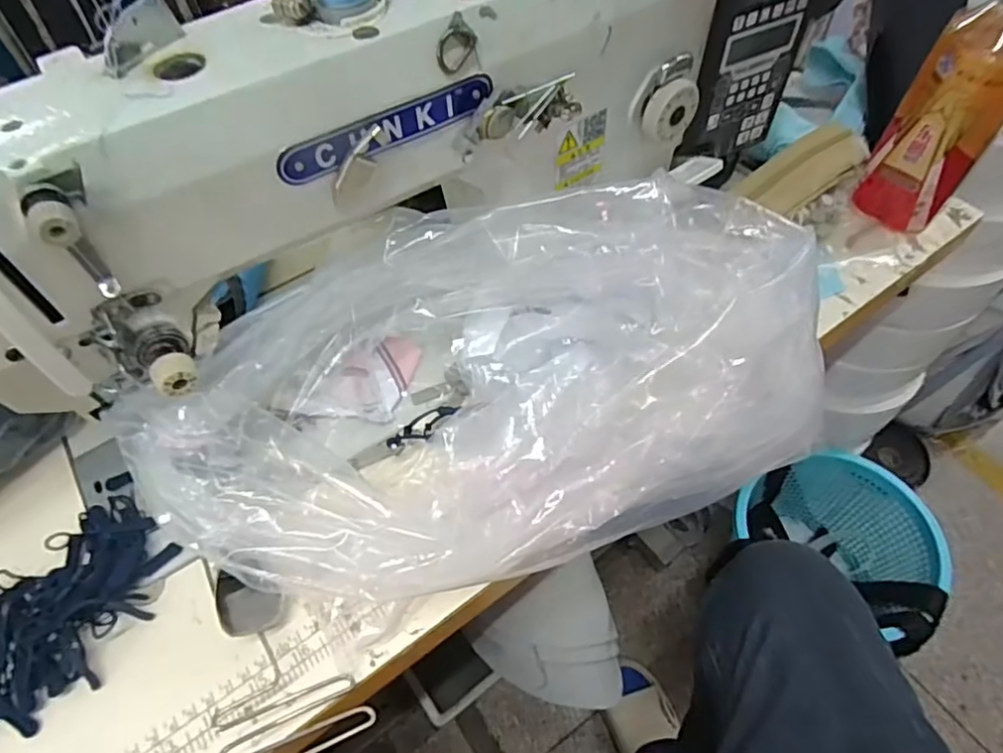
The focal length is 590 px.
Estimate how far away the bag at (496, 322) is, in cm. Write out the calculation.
Opposite edges: (151, 514), (818, 250)
Actual size ~ 40.4 cm
Size in the image = sqrt((818 - 151)**2 + (514 - 250)**2) = 717 px
Distance from the camera = focal length * actual size / size in the image = 590 * 40.4 / 717 = 33.2 cm
